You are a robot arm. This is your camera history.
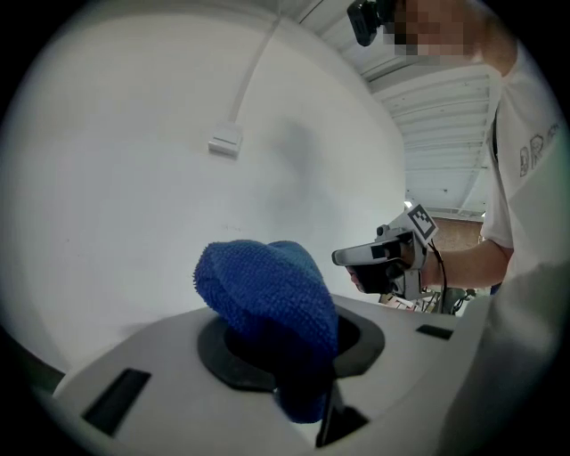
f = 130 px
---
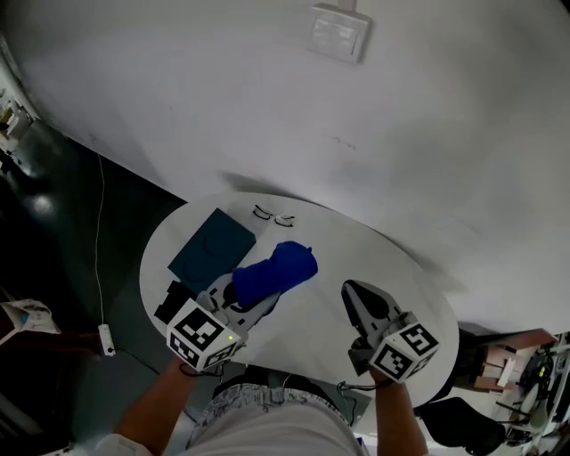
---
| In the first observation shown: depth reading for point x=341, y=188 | 64 centimetres |
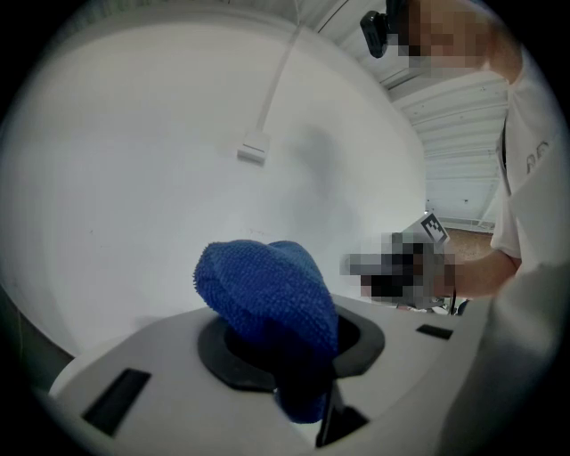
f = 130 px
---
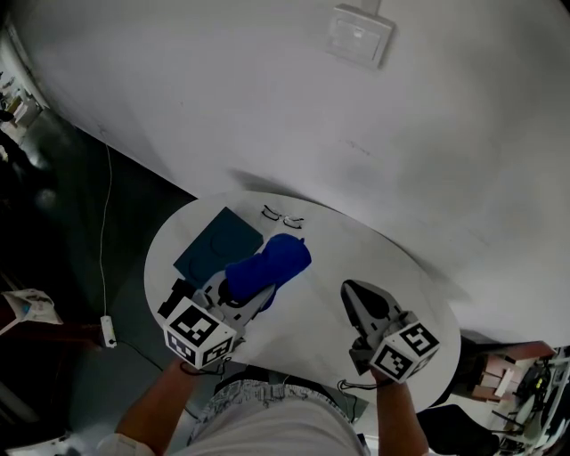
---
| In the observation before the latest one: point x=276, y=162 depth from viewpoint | 43 centimetres |
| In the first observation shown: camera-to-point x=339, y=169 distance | 62 centimetres |
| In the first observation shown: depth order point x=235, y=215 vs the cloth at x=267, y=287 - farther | Point x=235, y=215 |
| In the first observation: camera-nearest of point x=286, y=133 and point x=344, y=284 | Point x=286, y=133 |
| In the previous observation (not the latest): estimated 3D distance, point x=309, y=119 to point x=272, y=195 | 37 centimetres |
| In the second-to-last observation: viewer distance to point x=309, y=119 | 46 centimetres |
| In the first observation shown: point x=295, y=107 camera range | 45 centimetres |
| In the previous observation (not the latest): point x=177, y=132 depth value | 29 centimetres |
